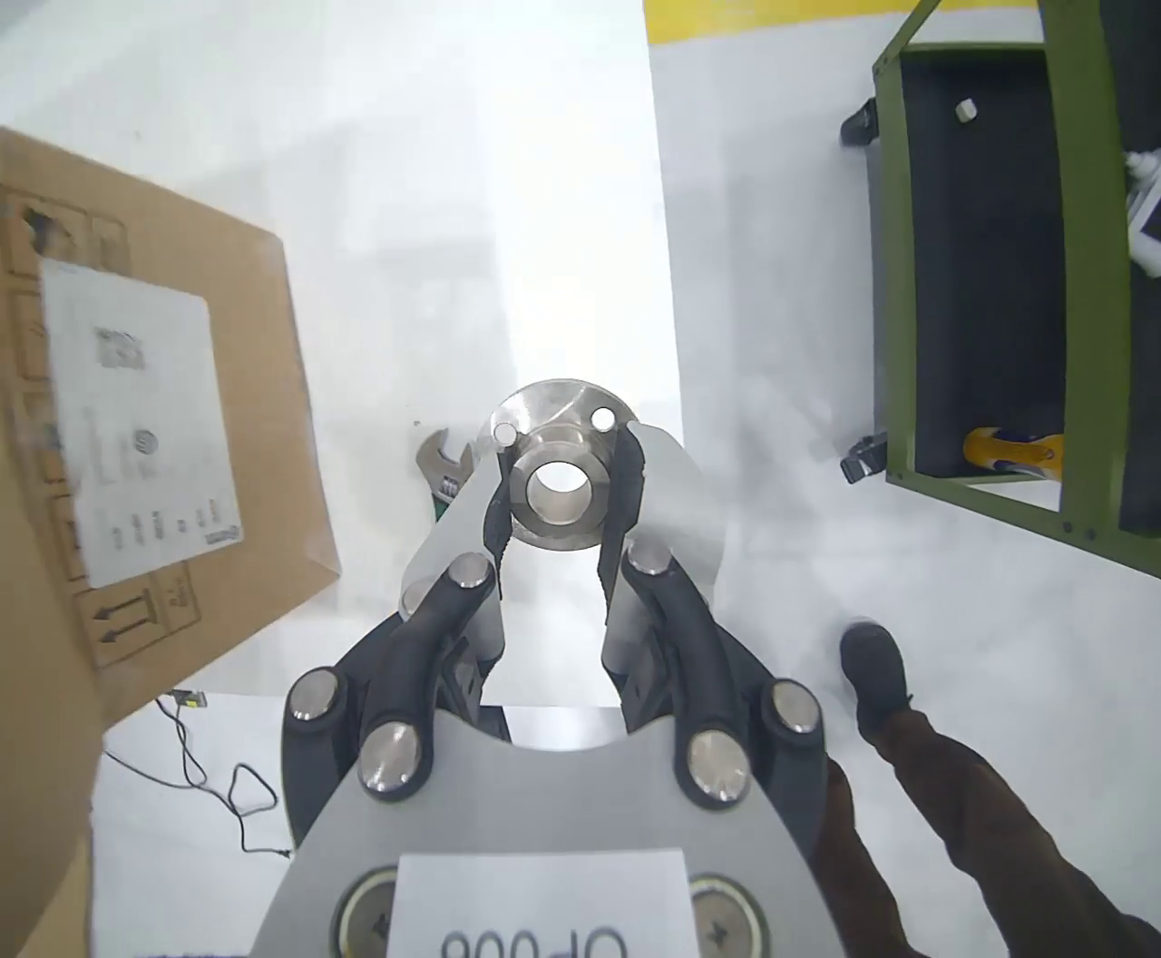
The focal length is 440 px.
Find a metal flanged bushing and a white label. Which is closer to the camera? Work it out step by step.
Metal flanged bushing: at (562, 420), depth ≈ 12.9 cm
White label: at (131, 350), depth ≈ 18.3 cm
Comparison: 12.9 < 18.3
Closer: metal flanged bushing
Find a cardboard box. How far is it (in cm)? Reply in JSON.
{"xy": [86, 657], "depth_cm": 15.5}
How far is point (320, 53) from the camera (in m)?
0.252
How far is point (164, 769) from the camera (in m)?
1.152
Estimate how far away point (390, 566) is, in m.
0.300
